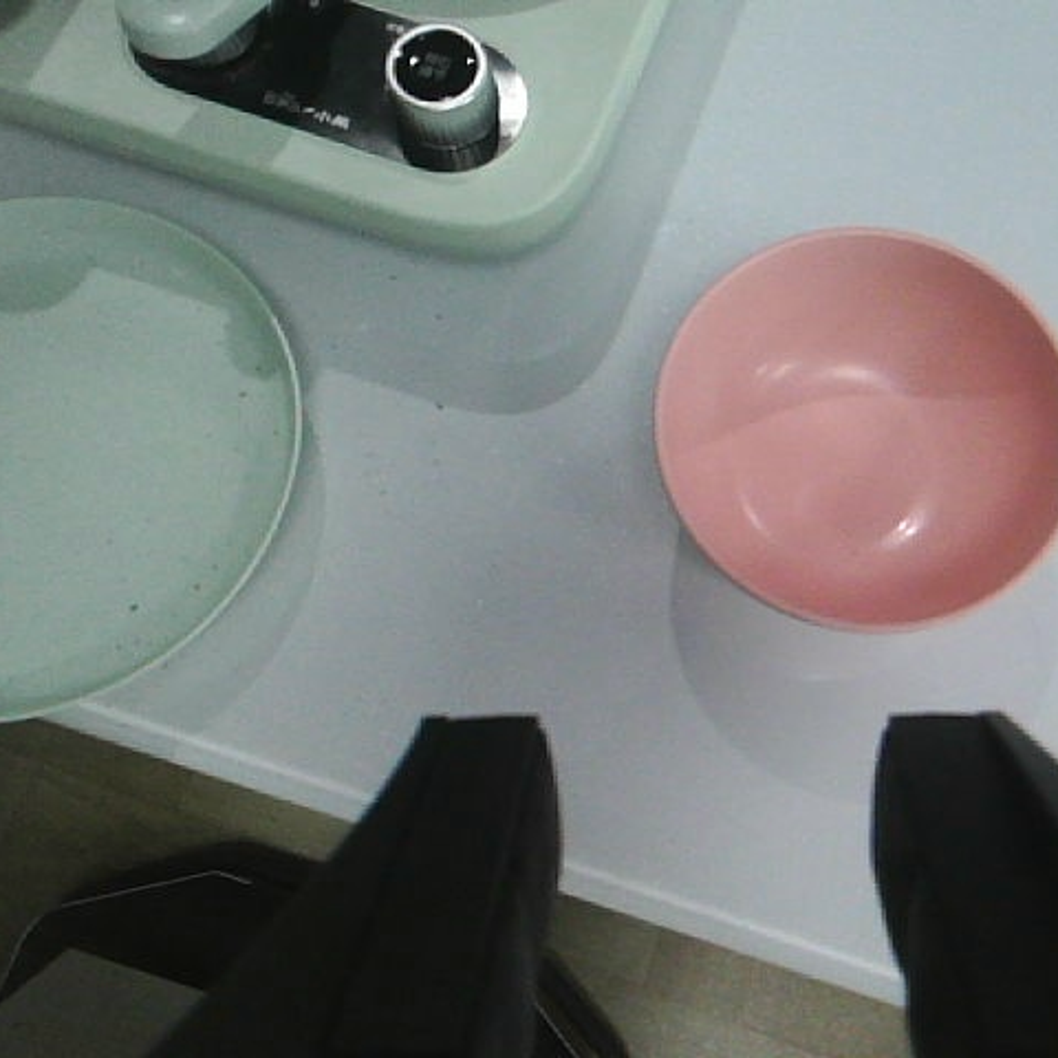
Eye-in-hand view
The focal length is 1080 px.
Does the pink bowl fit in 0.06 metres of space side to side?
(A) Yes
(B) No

(B) No

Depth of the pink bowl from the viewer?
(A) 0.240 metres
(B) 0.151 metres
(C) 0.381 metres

(C) 0.381 metres

